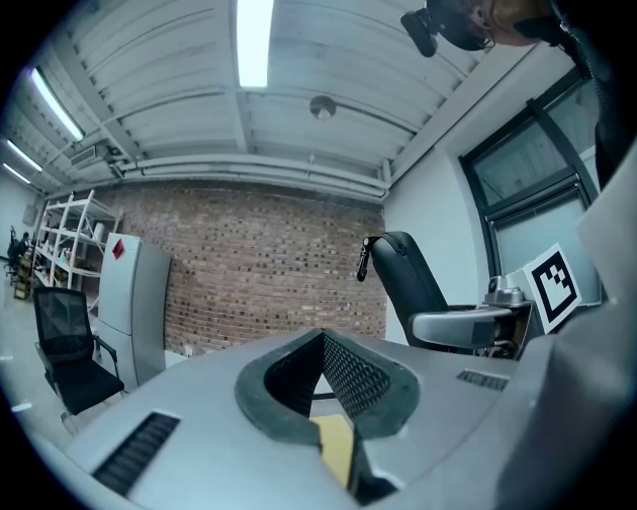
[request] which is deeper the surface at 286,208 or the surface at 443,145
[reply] The surface at 286,208
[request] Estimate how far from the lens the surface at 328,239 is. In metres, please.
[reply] 1.78 m
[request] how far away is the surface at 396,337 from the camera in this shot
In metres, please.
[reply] 1.47 m
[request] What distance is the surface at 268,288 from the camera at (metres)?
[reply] 1.53 m
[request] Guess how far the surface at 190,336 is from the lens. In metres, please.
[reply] 1.23 m
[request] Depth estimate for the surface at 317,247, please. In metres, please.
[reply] 1.73 m
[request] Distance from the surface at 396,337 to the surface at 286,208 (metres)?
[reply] 1.95 m
